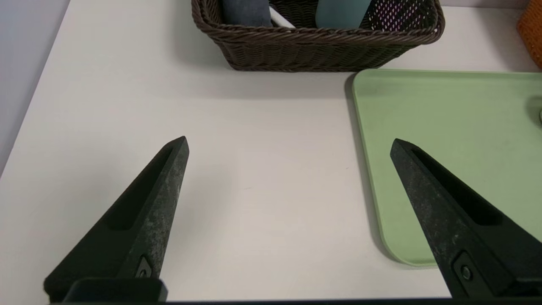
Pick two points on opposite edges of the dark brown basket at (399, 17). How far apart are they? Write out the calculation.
True span ≈ 27.2 cm
Edges: (208, 35), (440, 35)
Apparent span = 440 − 208 = 232 px
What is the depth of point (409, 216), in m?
0.32
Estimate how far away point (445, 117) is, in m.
0.38
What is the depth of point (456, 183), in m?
0.09
